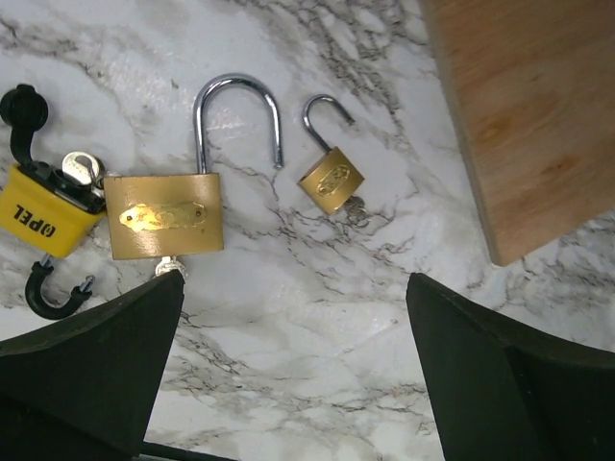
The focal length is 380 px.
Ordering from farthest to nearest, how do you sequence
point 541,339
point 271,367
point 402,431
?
1. point 402,431
2. point 271,367
3. point 541,339

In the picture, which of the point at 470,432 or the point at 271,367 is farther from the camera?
the point at 271,367

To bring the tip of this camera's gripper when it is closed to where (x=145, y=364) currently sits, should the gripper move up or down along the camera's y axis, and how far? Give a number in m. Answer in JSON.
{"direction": "down", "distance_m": 0.022}

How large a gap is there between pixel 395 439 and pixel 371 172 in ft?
0.767

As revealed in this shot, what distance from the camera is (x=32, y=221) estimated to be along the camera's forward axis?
0.201 m

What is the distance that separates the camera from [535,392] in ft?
0.224

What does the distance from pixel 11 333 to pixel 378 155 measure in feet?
0.879

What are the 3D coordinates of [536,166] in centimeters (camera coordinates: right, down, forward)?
(17.7, -5.3, 29.1)

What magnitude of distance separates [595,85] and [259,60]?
258 millimetres

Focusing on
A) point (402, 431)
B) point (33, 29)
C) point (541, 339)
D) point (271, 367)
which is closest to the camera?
point (541, 339)

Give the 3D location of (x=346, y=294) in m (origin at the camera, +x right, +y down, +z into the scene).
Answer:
(0.028, 0.045, 0.287)

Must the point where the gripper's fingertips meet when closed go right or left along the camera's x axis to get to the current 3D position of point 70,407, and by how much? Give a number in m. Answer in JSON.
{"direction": "left", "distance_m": 0.045}

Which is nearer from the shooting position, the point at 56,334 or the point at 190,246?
the point at 56,334

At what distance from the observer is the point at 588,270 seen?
344 mm

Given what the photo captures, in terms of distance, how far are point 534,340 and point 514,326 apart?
0.011m

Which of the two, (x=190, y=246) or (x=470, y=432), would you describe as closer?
(x=470, y=432)

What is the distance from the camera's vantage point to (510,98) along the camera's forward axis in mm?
273

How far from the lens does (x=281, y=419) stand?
0.968ft

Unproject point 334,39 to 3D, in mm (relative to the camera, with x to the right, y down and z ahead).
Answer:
(16, -129, 247)

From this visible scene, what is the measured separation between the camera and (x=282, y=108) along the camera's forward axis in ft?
0.812

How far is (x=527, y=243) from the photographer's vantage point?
30.4 cm

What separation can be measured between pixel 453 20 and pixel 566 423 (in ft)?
0.864

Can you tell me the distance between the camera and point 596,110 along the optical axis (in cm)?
29.4

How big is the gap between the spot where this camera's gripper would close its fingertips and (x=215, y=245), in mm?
108

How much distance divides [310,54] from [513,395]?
0.231 meters

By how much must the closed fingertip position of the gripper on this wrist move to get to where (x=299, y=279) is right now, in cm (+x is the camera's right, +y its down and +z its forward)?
(-0.1, 1.3, 12.6)

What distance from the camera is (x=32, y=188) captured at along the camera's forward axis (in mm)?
195
